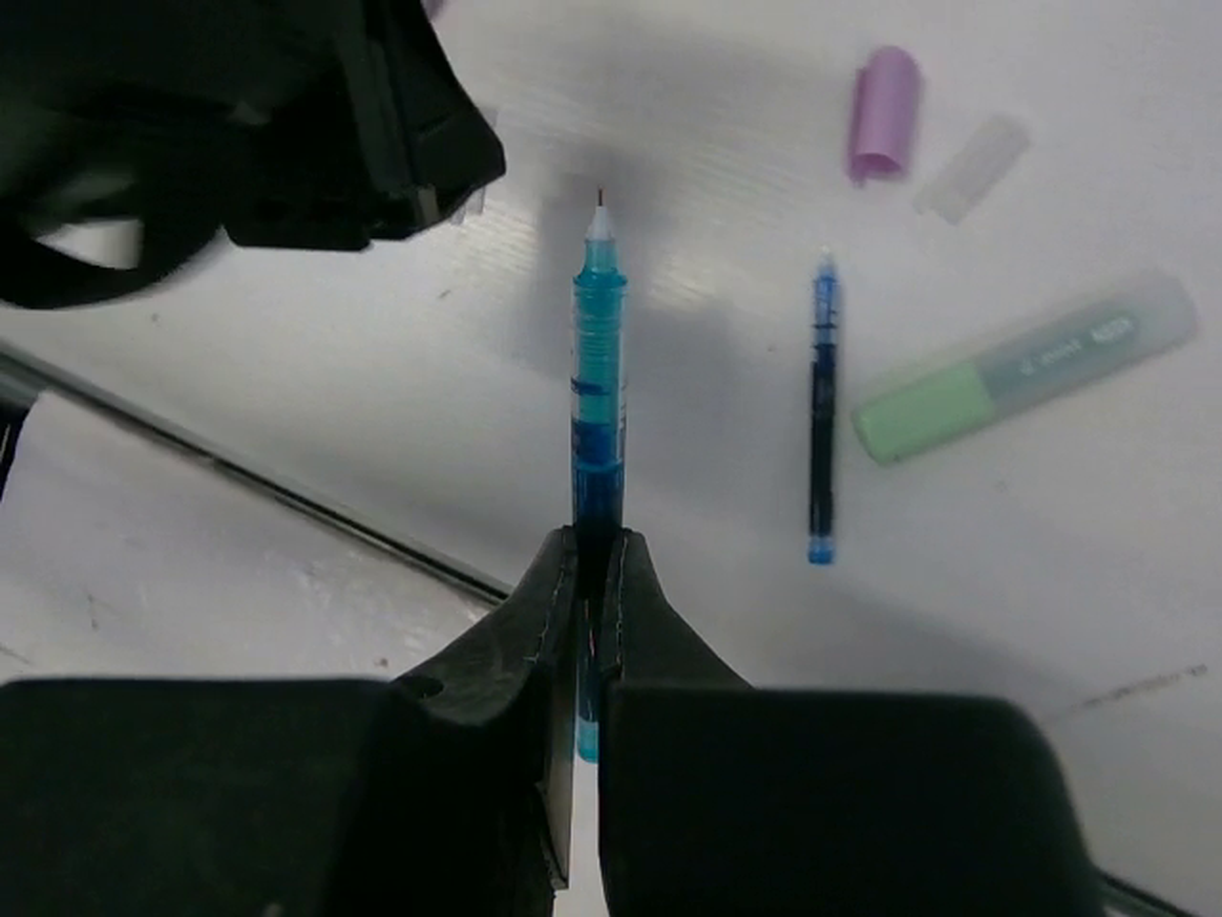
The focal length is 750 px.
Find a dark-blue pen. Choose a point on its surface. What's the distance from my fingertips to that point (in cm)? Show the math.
Where the fingertips would meet: pixel (598, 549), depth ≈ 14.9 cm
Dark-blue pen: pixel (821, 549), depth ≈ 29.3 cm
Ahead = object depth - fingertip depth = 29.3 - 14.9 = 14.4 cm
Right of the fingertips ≈ 8.2 cm
Down from the fingertips ≈ 1.9 cm
Distance = sqrt(ahead^2 + right^2 + down^2) = sqrt(14.4^2 + 8.2^2 + 1.9^2) = 16.7 cm
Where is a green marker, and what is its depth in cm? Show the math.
Position in the image: (1079, 344)
Edges: (1012, 336), (1038, 402)
Apparent size = sqrt((1038 - 1012)^2 + (402 - 336)^2) = 71 px
Physical size ≈ 2.6 cm
Distance = focal length * physical size / apparent size = 750 * 2.6 / 71 = 27.5 cm
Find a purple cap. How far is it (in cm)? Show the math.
Position in the image: (888, 81)
Edges: (854, 112), (913, 120)
Apparent size = sqrt((913 - 854)^2 + (120 - 112)^2) = 60 px
Physical size ≈ 2.1 cm
Distance = focal length * physical size / apparent size = 750 * 2.1 / 60 = 26.2 cm
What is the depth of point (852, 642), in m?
0.296
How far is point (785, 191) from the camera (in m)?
0.293
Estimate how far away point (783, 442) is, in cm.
29.9
